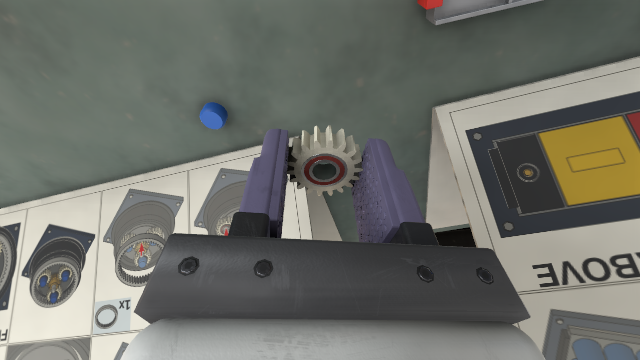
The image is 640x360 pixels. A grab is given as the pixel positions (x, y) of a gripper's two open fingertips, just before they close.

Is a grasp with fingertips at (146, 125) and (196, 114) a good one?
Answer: No

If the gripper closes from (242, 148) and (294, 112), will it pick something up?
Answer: No

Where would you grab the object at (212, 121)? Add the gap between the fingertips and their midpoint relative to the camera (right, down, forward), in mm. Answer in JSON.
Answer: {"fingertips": [[188, 99], [239, 126]], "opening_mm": 41, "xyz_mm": [-84, -53, 192]}

